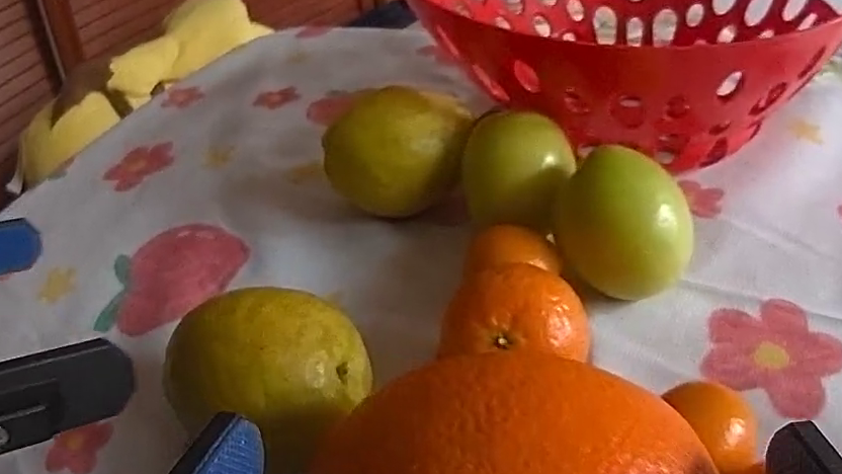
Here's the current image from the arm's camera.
Question: To move the green fruit seen at <393, 152> onto the spot of the green apple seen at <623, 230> by the shortest path, which way does it go in the image, left or right?
a: left
b: right
Answer: b: right

Question: If a zoomed-in crop is centered on the green apple and I want it on the green fruit seen at <393, 152> instead, which way do I slide the crop, right or left?
a: left
b: right
Answer: a: left

